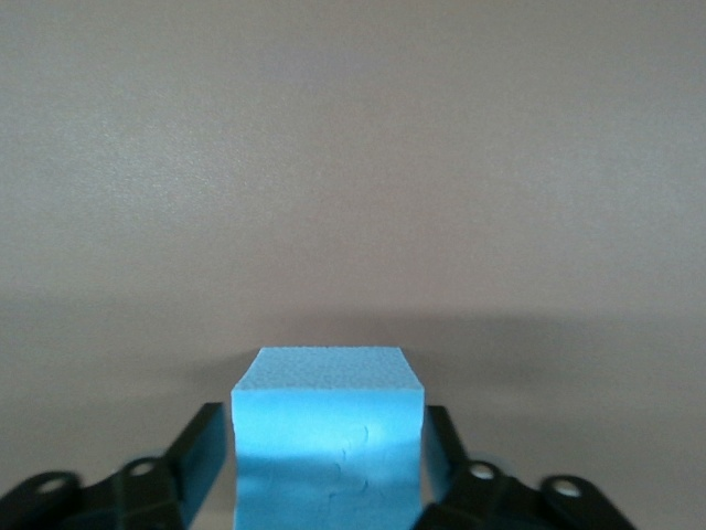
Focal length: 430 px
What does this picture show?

It shows a light blue block between the black fingers of a gripper, against a plain greyish surface.

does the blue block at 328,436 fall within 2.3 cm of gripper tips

nope

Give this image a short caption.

Blue block between black gripper fingers

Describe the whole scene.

A light blue block with a textured top sits between two black gripper fingers at the bottom of the view. Behind it is a plain, greyish-beige surface with soft shadows across it. Nothing else is on the surface.

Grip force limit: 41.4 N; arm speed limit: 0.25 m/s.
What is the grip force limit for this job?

The grip force limit is 41.4 N.

